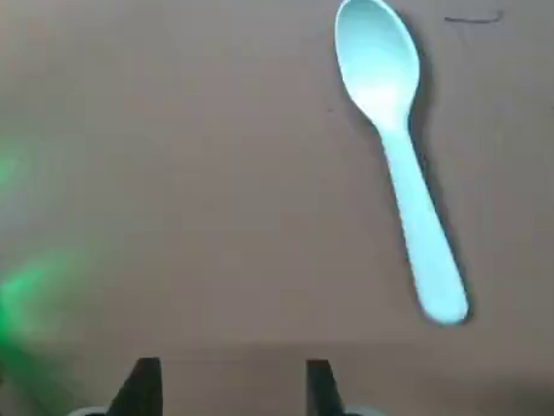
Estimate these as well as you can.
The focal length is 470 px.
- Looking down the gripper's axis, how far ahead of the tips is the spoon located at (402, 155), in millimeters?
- around 66 millimeters
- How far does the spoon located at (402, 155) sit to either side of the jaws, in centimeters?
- 7.2 centimeters right
